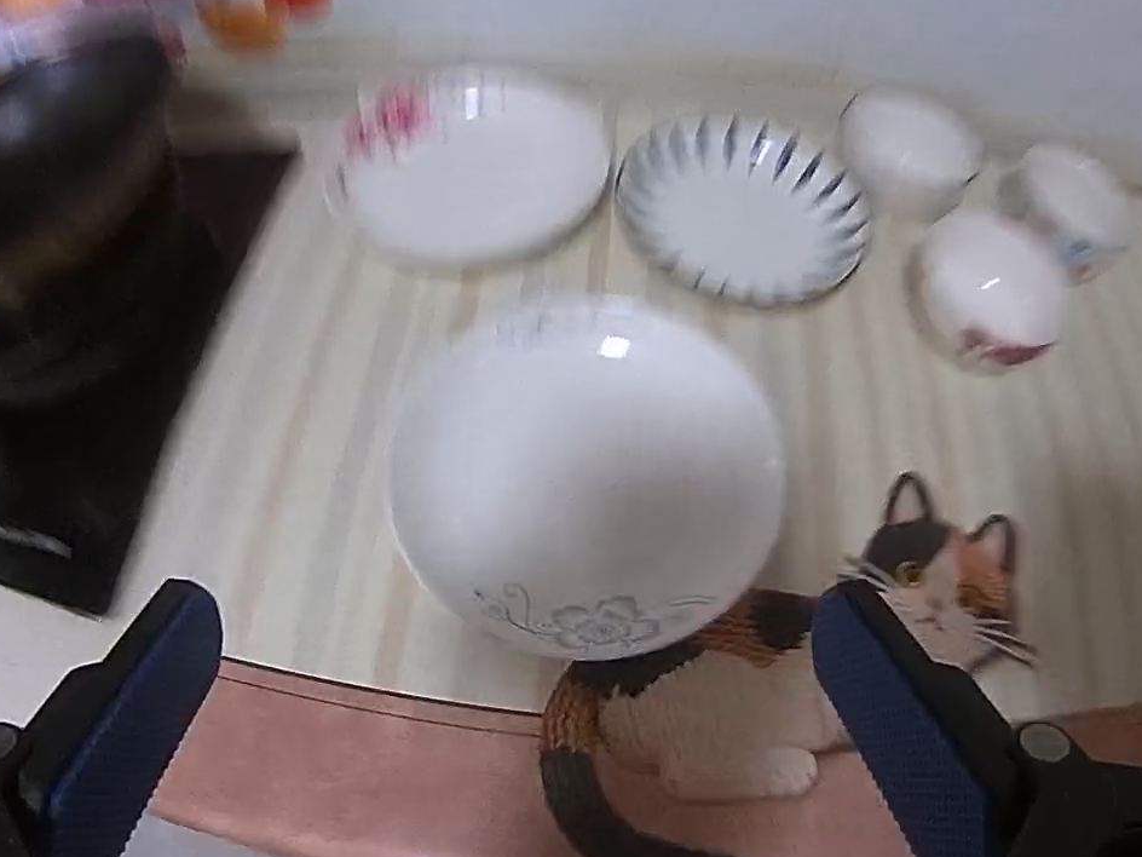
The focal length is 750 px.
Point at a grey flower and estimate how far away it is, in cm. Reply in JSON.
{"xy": [587, 476], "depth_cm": 41.0}
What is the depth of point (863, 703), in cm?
9.4
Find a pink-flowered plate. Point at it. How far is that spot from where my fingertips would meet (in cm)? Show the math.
Where the fingertips would meet: pixel (509, 562), depth ≈ 13.1 cm
Pink-flowered plate: pixel (471, 178), depth ≈ 55.7 cm
Ahead = object depth − fingertip depth = 55.7 − 13.1 = 42.6 cm
Right of the fingertips ≈ -3.0 cm
Down from the fingertips ≈ -18.0 cm
Total distance = √(ahead² + right² + down²) = √(42.6² + (-3.0)² + (-18.0)²) = 46.3 cm
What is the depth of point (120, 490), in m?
0.414
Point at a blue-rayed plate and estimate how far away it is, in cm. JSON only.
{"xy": [744, 213], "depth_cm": 52.4}
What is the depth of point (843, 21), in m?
0.504
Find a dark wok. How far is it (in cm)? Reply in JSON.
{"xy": [10, 201], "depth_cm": 47.5}
